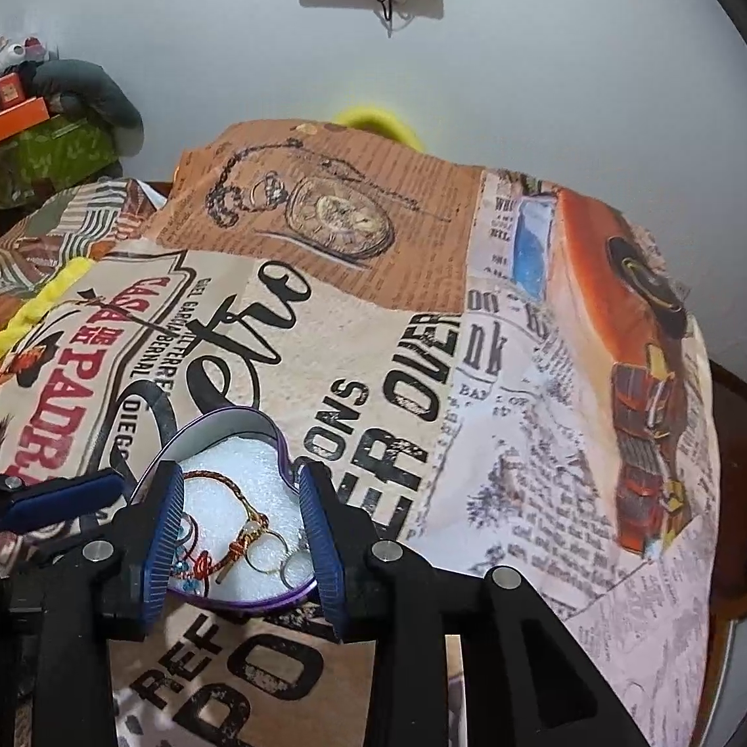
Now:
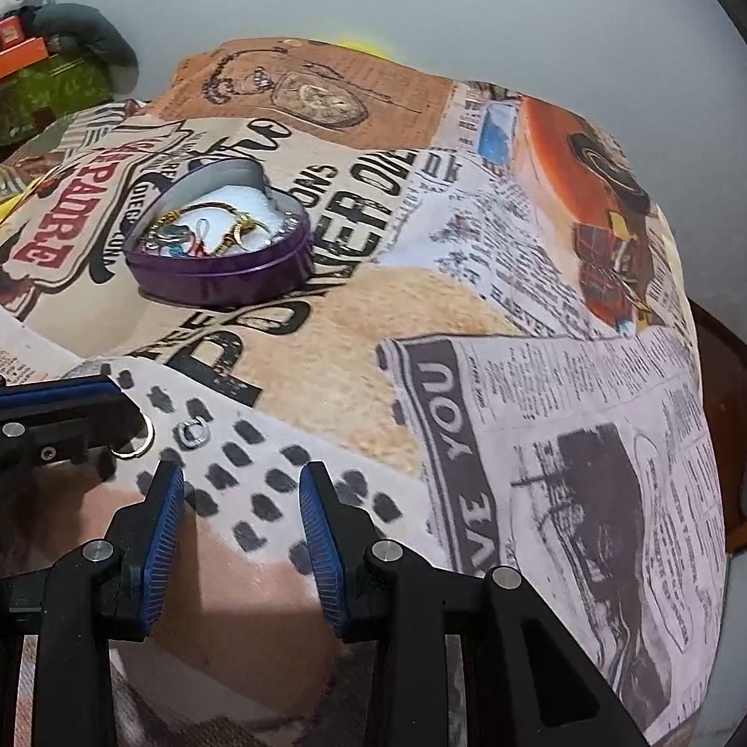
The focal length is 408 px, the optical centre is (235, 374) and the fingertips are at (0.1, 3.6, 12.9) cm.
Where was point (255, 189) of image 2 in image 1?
[266, 447]
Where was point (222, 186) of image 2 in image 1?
[228, 436]
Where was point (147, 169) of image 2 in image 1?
[139, 372]
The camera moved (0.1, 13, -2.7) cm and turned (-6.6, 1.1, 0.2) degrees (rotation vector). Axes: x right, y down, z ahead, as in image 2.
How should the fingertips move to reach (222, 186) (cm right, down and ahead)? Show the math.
Same point in image 1: (228, 436)
Lens distortion: too large to triangulate
Estimated depth: about 24.1 cm
Right of the camera: about -0.9 cm
Down from the camera: about -12.1 cm
From the fingertips = (right, down, depth) - fingertips = (-0.9, -12.1, 24.1) - (0.1, 3.6, 12.9) = (-1.0, -15.7, 11.2) cm
Between the fingers? no
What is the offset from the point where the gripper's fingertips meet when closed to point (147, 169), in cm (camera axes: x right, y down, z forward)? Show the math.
Same point in image 1: (139, 372)
Lens distortion: too large to triangulate
Estimated depth: about 28.5 cm
Right of the camera: about -6.9 cm
Down from the camera: about -16.1 cm
From the fingertips = (right, down, depth) - fingertips = (-6.9, -16.1, 28.5) - (0.1, 3.6, 12.9) = (-7.0, -19.7, 15.6) cm
Between the fingers? no
